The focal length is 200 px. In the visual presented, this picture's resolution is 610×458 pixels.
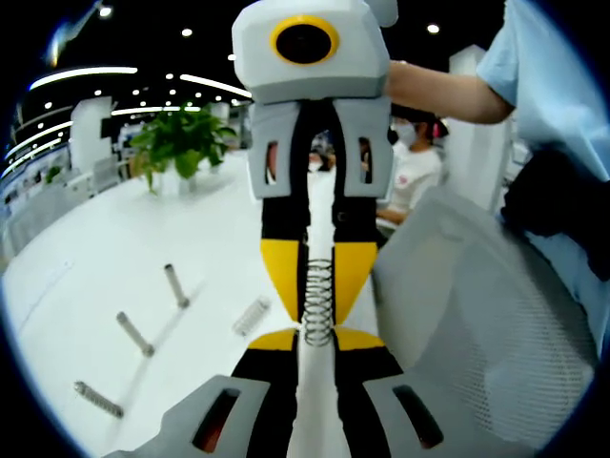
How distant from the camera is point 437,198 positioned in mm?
230

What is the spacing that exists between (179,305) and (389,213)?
2.924 ft

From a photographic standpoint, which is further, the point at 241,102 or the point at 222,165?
the point at 241,102

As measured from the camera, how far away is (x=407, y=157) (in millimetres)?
860

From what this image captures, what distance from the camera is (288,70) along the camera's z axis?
0.072 metres

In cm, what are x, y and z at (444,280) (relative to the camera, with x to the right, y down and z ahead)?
(14.0, 4.8, 17.5)

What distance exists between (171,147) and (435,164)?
101.4 centimetres

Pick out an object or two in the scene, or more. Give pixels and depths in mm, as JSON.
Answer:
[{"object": "spring", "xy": [316, 301], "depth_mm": 112}]

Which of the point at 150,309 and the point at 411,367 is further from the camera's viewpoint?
the point at 150,309

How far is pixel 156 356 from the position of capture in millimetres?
130

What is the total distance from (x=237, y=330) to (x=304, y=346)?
69 mm

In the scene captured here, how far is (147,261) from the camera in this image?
0.252 m

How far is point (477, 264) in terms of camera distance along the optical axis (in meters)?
0.147

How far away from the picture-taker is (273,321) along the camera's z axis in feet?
0.661

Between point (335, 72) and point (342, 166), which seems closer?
point (335, 72)

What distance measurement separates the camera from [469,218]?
0.175 meters

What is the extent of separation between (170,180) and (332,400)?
2.199 ft

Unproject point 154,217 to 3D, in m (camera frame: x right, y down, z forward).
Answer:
(-0.390, -0.042, 0.397)
